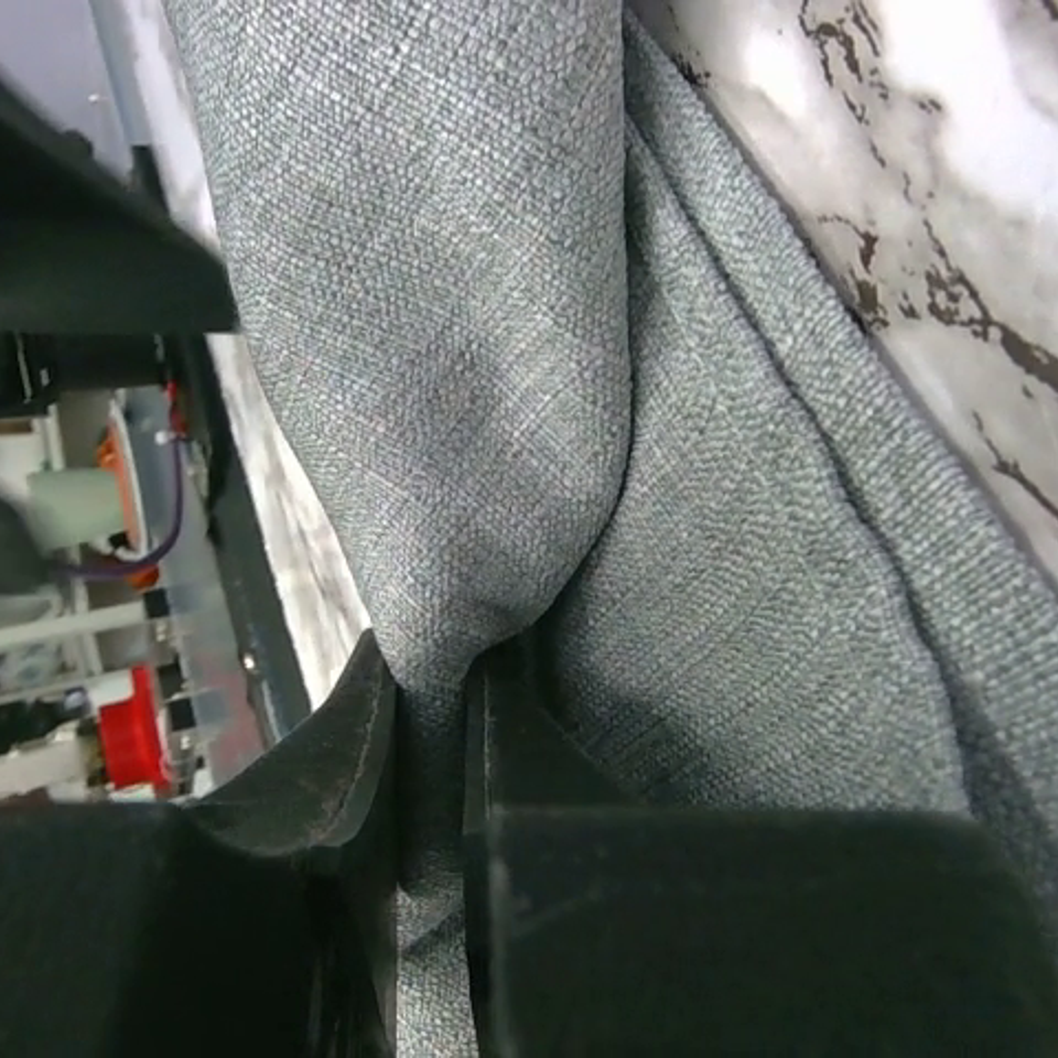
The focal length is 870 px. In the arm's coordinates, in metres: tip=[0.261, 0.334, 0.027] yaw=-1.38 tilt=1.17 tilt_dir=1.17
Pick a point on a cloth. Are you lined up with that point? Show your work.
Cloth: at (587, 408)
Spot straight below the gripper: (491, 637)
Offset right in the picture ≈ 0.039 m
Offset up in the picture ≈ 0.048 m
Picture right, in the arm's axes = (cos(yaw), sin(yaw)) = (cos(-1.38), sin(-1.38)) = (0.190, -0.982)
Picture up, in the arm's axes = (-sin(yaw), cos(yaw)) = (0.982, 0.190)
Move = offset right × picture right + offset up × picture up = 0.039 × (0.190, -0.982) + 0.048 × (0.982, 0.190) = (0.055, -0.029) m
Goal = tip + move = (0.261, 0.334) + (0.055, -0.029) = (0.316, 0.305) m
Length of the move = √(0.055² + (-0.029)²) = 0.062 m
Lined up (within 0.02 m)? 0.062 ≥ 0.02, so no
